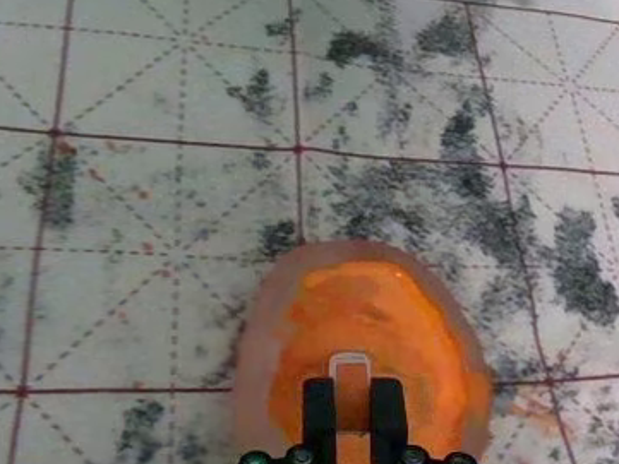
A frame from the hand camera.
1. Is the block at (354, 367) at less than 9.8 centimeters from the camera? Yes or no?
no
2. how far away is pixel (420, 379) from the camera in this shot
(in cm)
24.6 centimeters
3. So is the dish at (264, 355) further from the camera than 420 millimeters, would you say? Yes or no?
no
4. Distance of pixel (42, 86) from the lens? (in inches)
10.7 inches
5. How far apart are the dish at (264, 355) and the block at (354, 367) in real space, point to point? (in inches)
3.2 inches
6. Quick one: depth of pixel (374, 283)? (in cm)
25.7 centimeters
